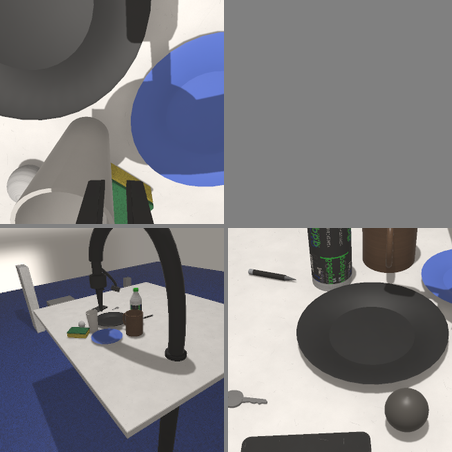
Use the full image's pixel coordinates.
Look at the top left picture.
Work out where to send the fingers, relative to themselves, to reach the plate at (27,43). Report lengths in cm.
7.9 to the left, 5.4 up and 11.3 forward
How long is a straight line from the fingertips to the ball at (20,180) (cm)? Leave out the unit.
14.8
Does the ray from the fingers go within 1 centimeter of the cup at (69,175)?
No
Can you tell how far the cup at (69,175) is from the camera (cm)? Leave out the unit.
13.8
